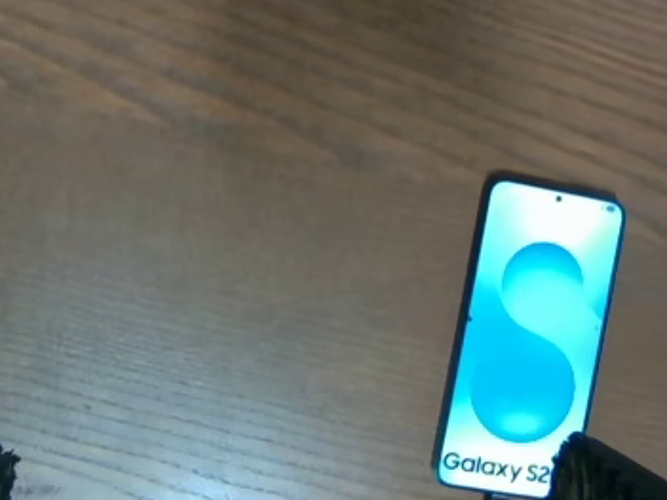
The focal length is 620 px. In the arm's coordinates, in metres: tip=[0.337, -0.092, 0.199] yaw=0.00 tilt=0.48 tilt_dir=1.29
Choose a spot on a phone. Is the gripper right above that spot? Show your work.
Phone: at (550, 223)
Spot straight below the gripper: (222, 319)
Error right in the picture ≈ 0.162 m
Error up in the picture ≈ 0.048 m
Picture right, in the arm's axes = (cos(yaw), sin(yaw)) = (cos(0.00), sin(0.00)) = (1.000, 0.000)
Picture up, in the arm's axes = (-sin(yaw), cos(yaw)) = (0.000, 1.000)
Move = error right × picture right + error up × picture up = 0.162 × (1.000, 0.000) + 0.048 × (0.000, 1.000) = (0.162, 0.048) m
New position = tip + move = (0.337, -0.092) + (0.162, 0.048) = (0.499, -0.044) m
Length of the move = √(0.162² + 0.048²) = 0.169 m
Lined up (within 0.02 m)? 0.169 ≥ 0.02, so no
